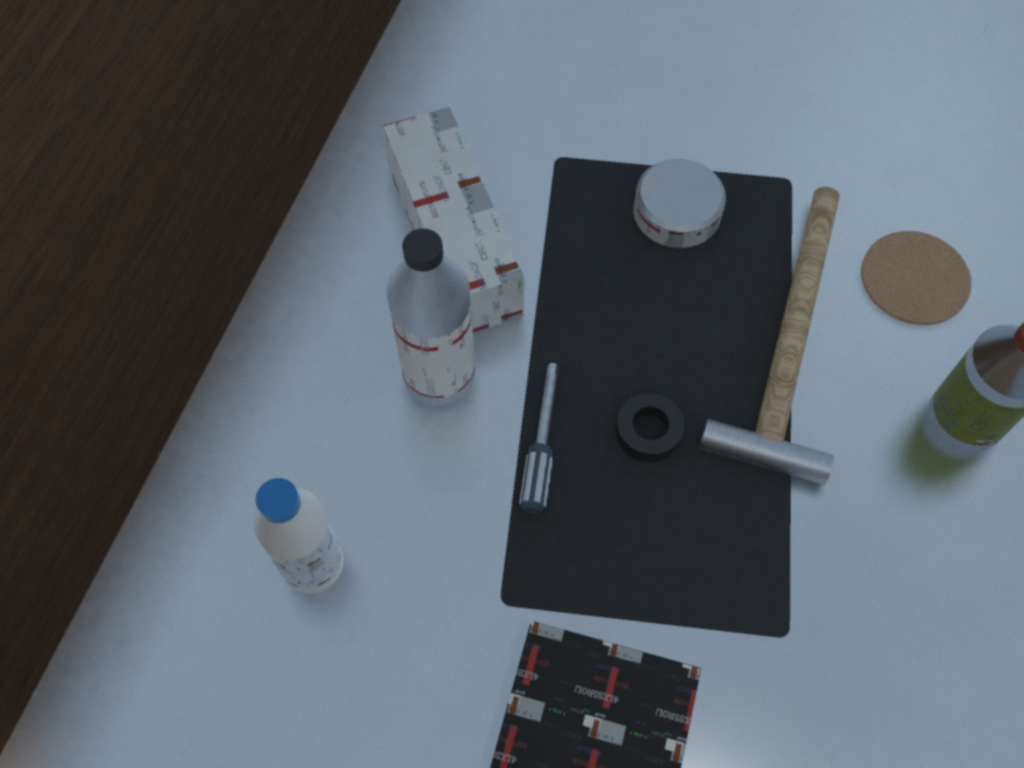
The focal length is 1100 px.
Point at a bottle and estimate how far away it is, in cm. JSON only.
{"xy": [432, 320], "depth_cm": 85.1}
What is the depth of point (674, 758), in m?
0.827
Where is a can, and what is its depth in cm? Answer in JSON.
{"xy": [679, 203], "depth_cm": 103.8}
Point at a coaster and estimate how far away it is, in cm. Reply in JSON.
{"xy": [916, 277], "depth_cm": 103.8}
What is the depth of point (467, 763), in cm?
84.8
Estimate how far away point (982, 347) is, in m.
0.880
